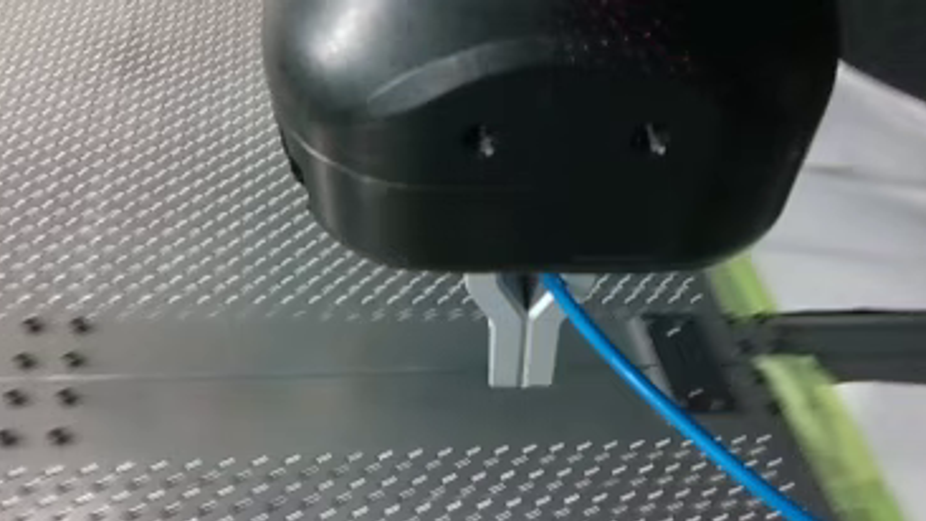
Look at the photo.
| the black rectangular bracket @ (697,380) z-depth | 58.8 cm |
